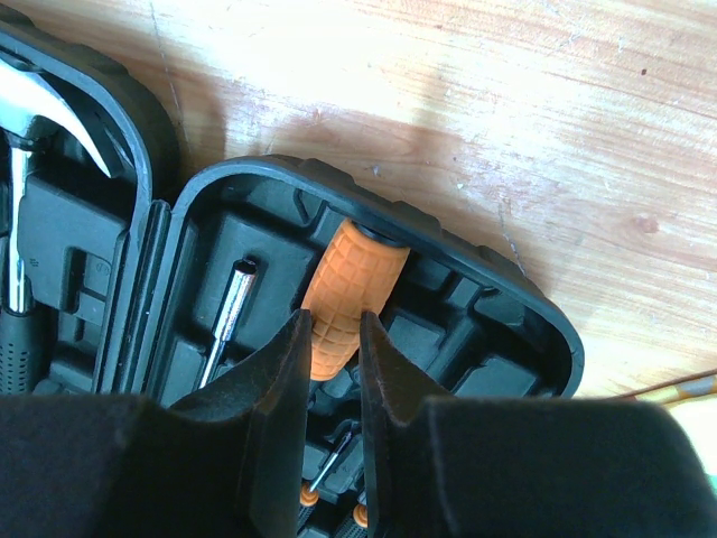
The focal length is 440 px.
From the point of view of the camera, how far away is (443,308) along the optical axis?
0.16m

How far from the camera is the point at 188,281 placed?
6.17 inches

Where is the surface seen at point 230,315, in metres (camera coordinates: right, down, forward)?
(-0.047, 0.019, 0.164)

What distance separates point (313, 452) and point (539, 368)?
0.10 metres

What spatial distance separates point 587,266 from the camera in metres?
0.16

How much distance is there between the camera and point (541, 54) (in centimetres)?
12.9

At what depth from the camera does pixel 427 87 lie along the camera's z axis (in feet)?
0.45

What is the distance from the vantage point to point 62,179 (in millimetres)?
150

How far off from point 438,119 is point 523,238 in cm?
5.2

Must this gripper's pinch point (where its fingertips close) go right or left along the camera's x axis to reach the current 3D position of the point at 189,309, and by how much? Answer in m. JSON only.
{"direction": "left", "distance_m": 0.058}

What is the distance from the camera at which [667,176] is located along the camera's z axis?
139 mm

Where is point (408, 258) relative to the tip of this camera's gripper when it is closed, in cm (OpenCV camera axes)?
(2.5, -2.2, 0.8)

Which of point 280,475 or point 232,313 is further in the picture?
point 232,313

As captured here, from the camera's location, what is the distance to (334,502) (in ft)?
0.69

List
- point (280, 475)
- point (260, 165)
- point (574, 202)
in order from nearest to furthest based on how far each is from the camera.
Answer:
point (280, 475) < point (260, 165) < point (574, 202)

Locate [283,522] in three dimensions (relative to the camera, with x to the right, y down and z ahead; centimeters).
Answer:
(-1.3, 4.8, 8.1)

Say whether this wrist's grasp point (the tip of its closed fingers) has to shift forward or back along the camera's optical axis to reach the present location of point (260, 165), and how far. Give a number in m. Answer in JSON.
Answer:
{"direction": "back", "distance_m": 0.025}

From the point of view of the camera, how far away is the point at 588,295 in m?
0.16

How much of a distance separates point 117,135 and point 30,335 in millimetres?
113

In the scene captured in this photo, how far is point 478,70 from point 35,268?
173mm

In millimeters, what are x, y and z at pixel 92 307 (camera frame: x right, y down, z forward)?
(-107, 17, 176)

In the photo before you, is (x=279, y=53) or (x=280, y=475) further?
(x=279, y=53)

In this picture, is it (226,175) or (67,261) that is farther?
(67,261)

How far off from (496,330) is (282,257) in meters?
0.08

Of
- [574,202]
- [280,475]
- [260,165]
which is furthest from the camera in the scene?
[574,202]

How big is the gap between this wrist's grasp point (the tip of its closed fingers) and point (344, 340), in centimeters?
0.8

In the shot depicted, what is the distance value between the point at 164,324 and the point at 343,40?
0.390 ft
